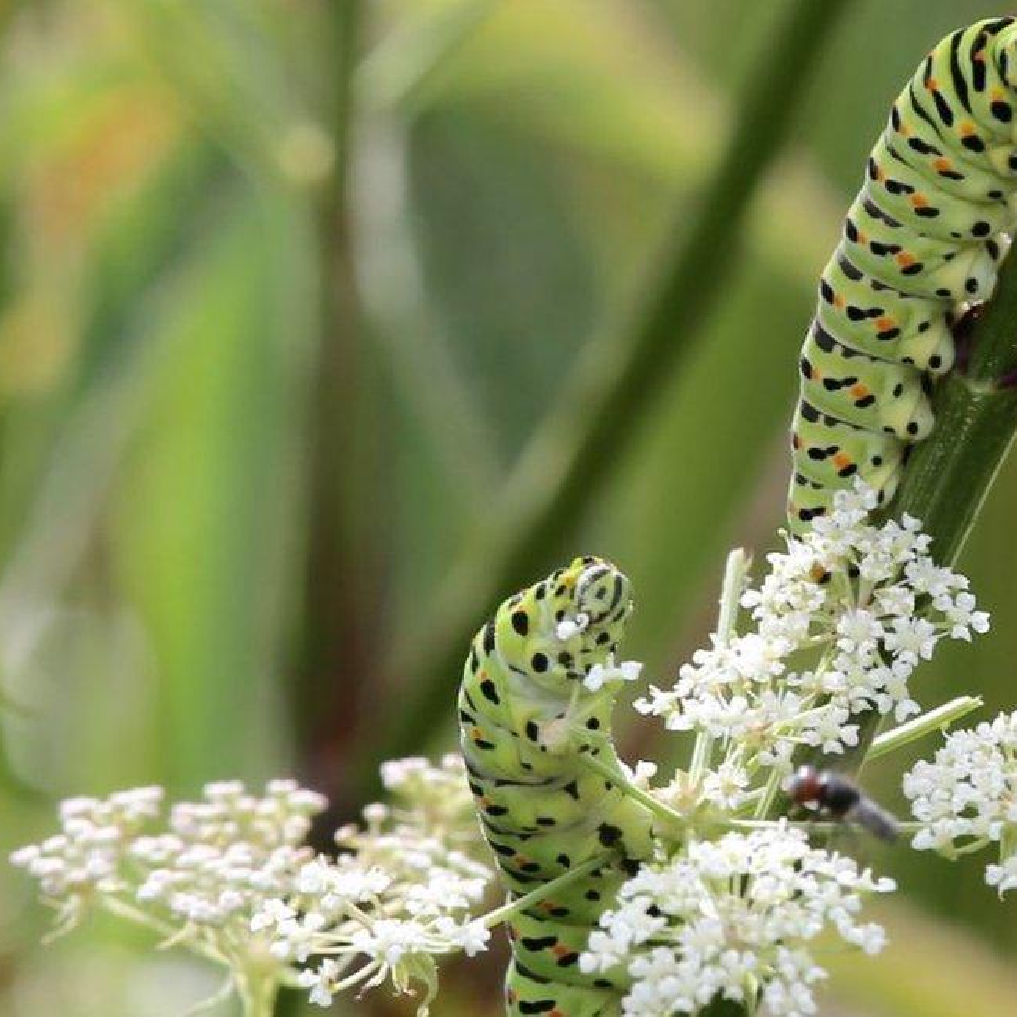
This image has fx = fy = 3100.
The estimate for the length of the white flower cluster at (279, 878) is 0.03m.
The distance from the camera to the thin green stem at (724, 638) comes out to 0.20m.
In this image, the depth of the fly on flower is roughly 0.19m.
